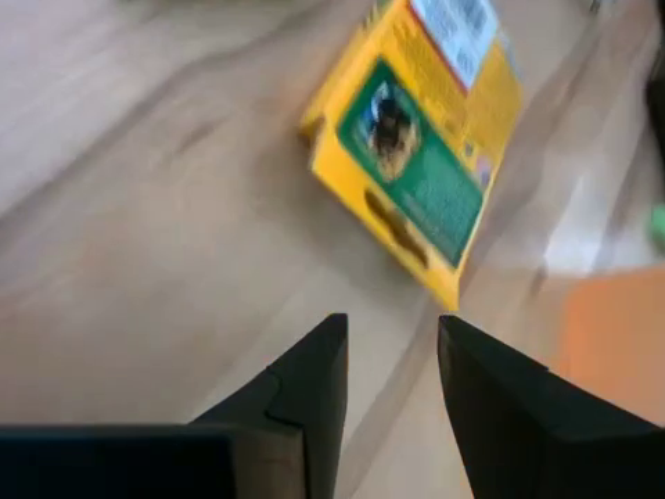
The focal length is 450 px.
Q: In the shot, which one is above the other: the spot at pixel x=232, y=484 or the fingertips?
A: In the shot, the fingertips are above the spot at pixel x=232, y=484.
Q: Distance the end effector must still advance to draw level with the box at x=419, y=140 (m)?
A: Something like 0.042 m.
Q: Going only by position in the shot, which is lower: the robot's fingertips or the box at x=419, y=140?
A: In the shot, the robot's fingertips appear lower than the box at x=419, y=140.
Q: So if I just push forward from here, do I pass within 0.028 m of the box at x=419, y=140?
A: no
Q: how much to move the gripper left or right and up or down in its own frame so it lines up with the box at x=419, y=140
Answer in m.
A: Shift 0.010 m to the right and 0.041 m up.
